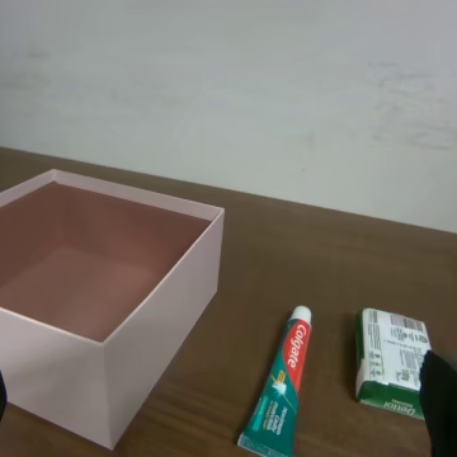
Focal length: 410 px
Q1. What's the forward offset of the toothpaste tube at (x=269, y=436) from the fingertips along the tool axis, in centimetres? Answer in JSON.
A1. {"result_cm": 11.3}

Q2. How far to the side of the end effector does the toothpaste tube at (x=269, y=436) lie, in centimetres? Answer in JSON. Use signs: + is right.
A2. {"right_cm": 4.3}

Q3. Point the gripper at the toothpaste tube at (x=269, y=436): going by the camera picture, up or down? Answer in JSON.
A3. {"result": "down"}

